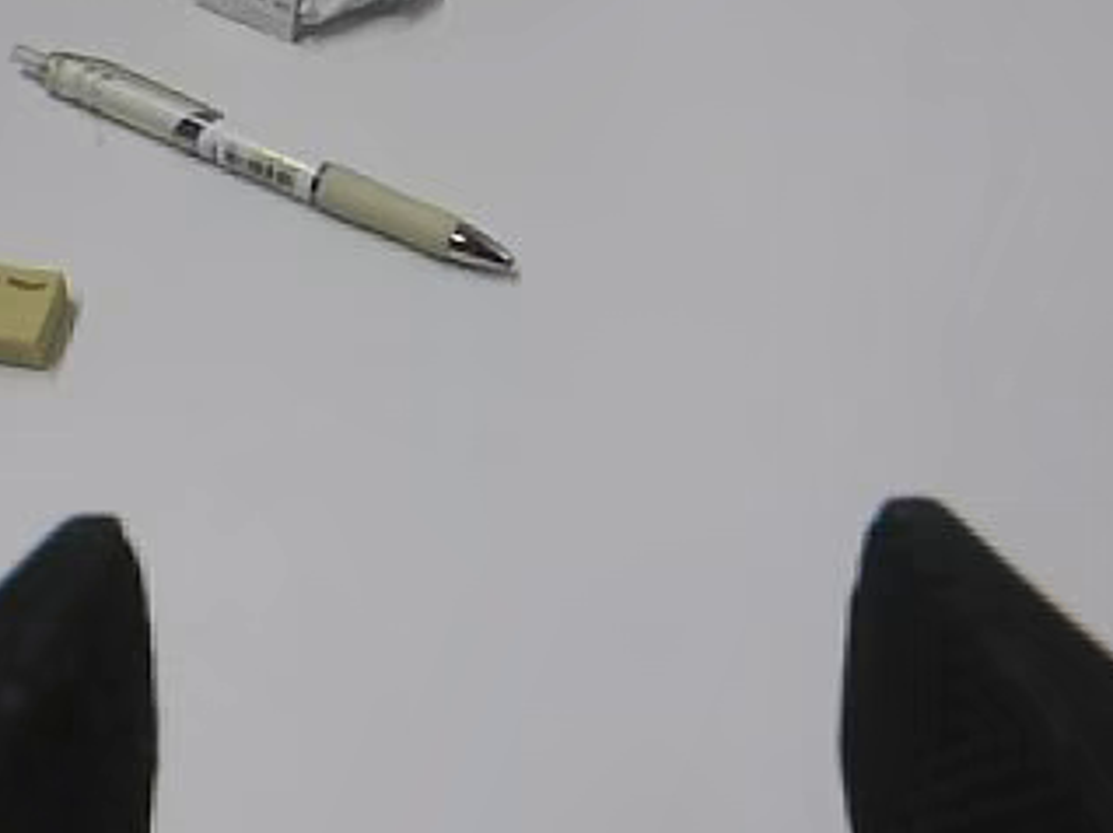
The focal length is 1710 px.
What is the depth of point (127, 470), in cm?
38.5
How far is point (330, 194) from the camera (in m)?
0.428
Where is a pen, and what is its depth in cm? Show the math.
Pixel: (89, 82)
Edge pixels: (15, 50), (516, 267)
Span in the image = √((516 - 15)² + (267 - 50)²) = 546 px
Real span ≈ 14.8 cm
Distance = focal length · real span / span in the image = 1710 · 14.8 / 546 = 46.4 cm
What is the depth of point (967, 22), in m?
0.490
